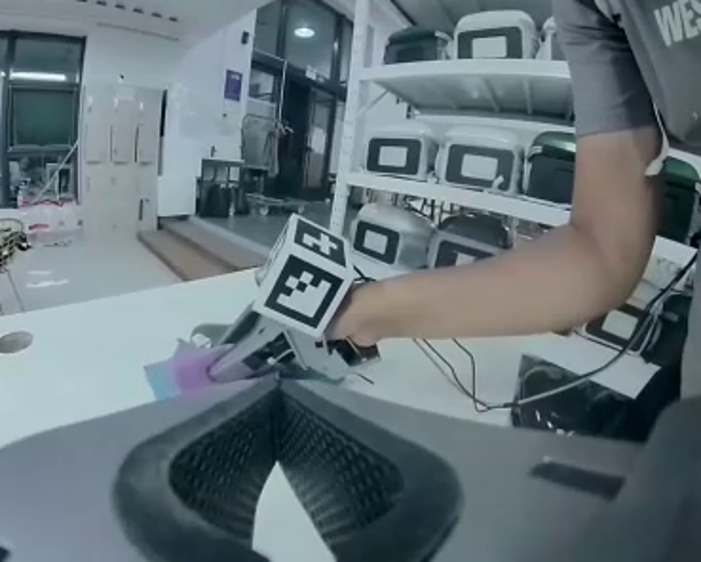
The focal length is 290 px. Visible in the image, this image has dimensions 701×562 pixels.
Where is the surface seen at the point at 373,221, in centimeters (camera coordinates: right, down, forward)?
(10.2, -25.3, 121.8)

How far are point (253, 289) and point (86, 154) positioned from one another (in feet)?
10.339

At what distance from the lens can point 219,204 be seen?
3.126 metres

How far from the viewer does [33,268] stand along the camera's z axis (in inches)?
60.24

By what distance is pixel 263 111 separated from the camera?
13.985ft

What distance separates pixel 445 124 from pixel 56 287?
2869 millimetres

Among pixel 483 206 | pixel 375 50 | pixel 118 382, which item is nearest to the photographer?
pixel 118 382

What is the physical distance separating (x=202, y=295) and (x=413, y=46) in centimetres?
119.2

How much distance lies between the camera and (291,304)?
0.764 ft

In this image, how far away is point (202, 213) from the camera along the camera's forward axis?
3.089 meters

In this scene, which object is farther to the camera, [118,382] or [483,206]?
[483,206]

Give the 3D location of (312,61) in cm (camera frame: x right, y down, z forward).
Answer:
(-54.9, -438.0, 473.2)

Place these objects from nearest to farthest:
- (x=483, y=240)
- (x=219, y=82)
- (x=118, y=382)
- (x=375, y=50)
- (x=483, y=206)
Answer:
(x=118, y=382)
(x=483, y=206)
(x=483, y=240)
(x=219, y=82)
(x=375, y=50)

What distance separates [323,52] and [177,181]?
438.1cm

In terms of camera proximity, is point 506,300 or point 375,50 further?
point 375,50

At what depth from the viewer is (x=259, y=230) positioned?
9.878ft

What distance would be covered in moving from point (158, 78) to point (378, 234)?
141.37 inches

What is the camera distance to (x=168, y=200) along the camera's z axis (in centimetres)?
290.4

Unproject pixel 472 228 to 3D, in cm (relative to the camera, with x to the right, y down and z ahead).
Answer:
(48.5, -19.6, 112.4)

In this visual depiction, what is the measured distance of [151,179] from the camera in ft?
8.686

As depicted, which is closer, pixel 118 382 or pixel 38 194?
pixel 118 382

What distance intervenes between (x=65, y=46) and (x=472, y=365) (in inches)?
178.71

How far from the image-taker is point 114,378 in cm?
26.7
